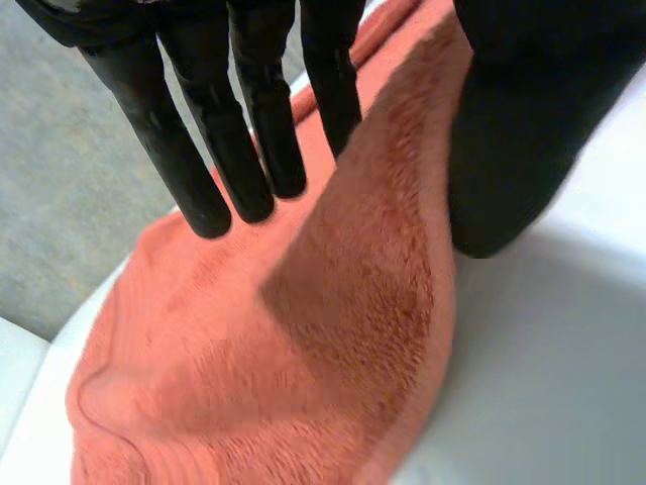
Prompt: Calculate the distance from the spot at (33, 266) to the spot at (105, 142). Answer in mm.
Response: 202 mm.

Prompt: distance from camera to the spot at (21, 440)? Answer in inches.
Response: 14 in.

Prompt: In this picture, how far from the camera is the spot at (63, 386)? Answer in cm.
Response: 38 cm.

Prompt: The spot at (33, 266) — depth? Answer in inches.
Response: 22 in.

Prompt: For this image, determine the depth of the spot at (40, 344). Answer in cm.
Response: 55 cm.

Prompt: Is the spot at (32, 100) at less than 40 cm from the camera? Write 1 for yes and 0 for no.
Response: 0

